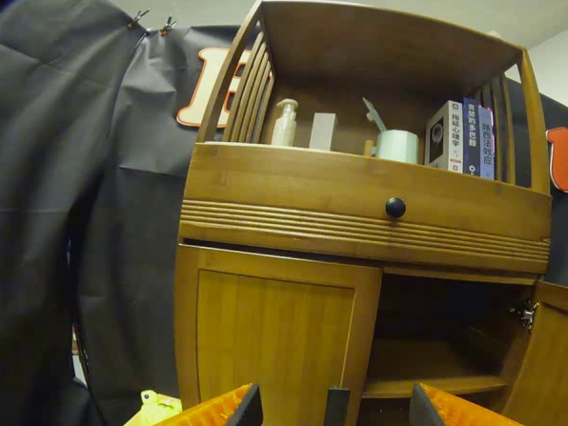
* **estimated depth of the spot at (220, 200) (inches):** 15.0
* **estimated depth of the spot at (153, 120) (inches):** 32.4
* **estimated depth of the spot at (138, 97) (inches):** 32.0
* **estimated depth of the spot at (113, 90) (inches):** 29.0
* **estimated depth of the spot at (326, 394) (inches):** 13.5
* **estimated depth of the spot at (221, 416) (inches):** 3.9
